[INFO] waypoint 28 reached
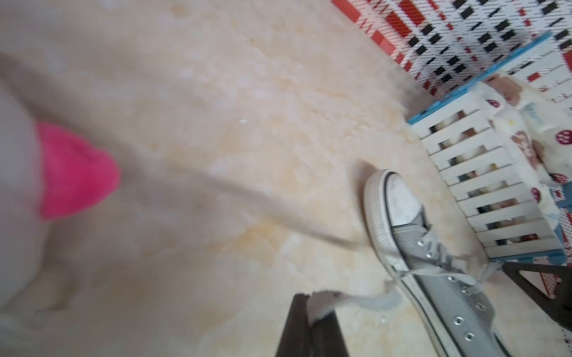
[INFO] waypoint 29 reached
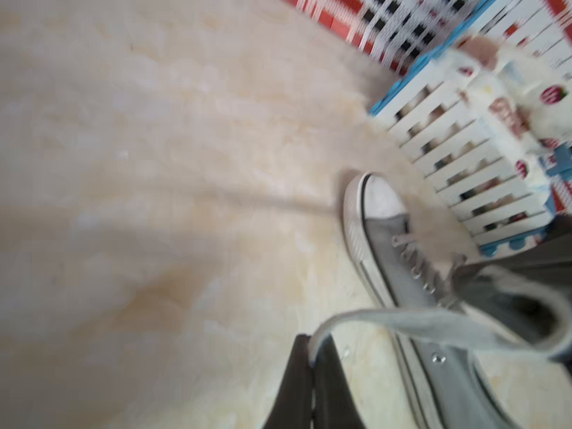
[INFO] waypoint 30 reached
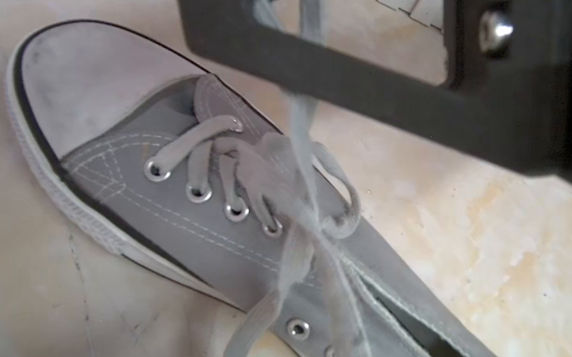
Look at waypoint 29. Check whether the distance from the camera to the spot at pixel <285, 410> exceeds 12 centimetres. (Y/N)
N.
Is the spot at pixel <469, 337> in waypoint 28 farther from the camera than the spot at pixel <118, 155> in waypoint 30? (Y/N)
Y.
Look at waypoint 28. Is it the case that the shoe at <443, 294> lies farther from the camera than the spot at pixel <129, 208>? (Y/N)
Y.
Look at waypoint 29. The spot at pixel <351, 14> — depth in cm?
About 45.0 centimetres.
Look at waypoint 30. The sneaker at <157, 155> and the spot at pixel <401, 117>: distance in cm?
About 10.9 centimetres.
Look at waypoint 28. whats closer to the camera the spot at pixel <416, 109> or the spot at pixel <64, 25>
The spot at pixel <64, 25>.
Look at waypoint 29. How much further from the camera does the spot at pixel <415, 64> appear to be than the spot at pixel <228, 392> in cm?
About 14.4 centimetres.
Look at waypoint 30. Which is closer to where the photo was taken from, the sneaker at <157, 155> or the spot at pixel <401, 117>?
The spot at pixel <401, 117>.
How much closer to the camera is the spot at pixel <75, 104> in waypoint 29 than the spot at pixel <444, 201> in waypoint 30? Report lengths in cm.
5.2 centimetres.
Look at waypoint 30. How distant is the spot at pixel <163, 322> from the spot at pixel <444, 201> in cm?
About 17.3 centimetres.
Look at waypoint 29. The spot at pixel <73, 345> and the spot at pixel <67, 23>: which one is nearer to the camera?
The spot at pixel <73, 345>.
